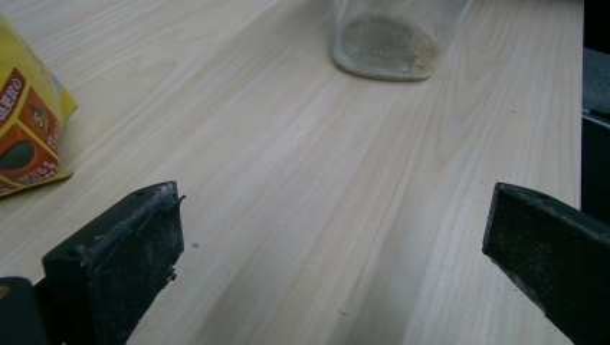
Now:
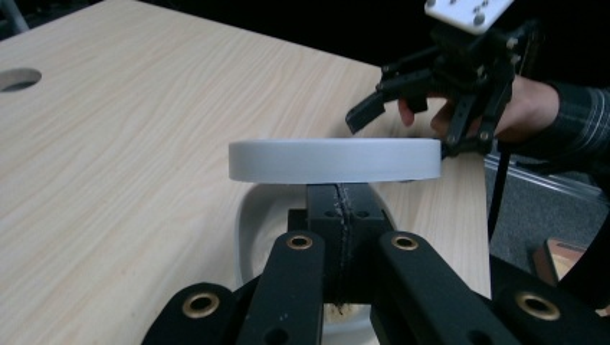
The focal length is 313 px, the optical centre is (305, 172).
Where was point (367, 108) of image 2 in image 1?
out of view
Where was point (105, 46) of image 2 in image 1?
out of view
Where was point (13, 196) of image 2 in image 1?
out of view
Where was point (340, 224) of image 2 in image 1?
on the gripper
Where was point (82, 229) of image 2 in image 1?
out of view
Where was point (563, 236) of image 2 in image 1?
out of view
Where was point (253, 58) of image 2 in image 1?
out of view
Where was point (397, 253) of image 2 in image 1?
on the gripper
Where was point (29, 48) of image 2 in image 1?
out of view
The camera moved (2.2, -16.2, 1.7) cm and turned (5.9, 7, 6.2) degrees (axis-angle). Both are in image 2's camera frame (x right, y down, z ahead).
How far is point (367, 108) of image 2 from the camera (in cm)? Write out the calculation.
In image 1: out of view, so can't triangulate
Depth by eye ≈ 28.6 cm
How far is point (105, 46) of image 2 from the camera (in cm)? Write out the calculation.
In image 1: out of view, so can't triangulate
Depth by eye ≈ 40.9 cm
